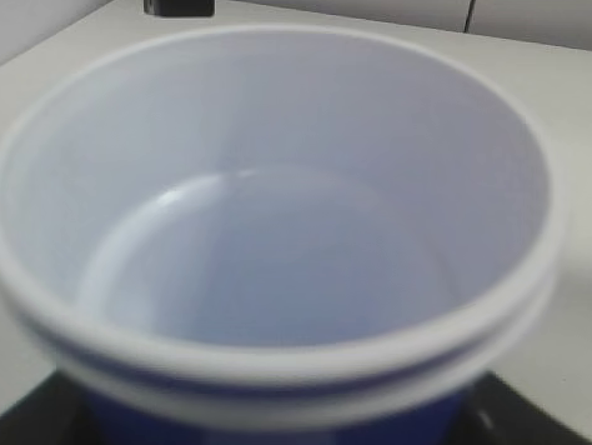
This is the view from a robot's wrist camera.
Please estimate how far the surface at (x=285, y=195) lies from the surface at (x=144, y=124). Use centimeters. Number only.

3.0

Find the depth of the surface at (x=160, y=201). Use centimeters. Number only.

11.0

Please tell me the depth of the surface at (x=399, y=106) as seen from the camera. Use centimeters. Number only.

10.5

what is distance of the surface at (x=120, y=106) to the camera
Use centimeters. Number only.

9.8

Please report the distance between the lens and the surface at (x=144, y=124). Use centimeters. Number only.

10.2

The surface at (x=110, y=78) is less than 6.5 centimetres from camera, true? Write 1 for yes and 0 for no.

0

Is the surface at (x=285, y=195) out past 30 centimetres from the camera? Write 1 for yes and 0 for no.

0

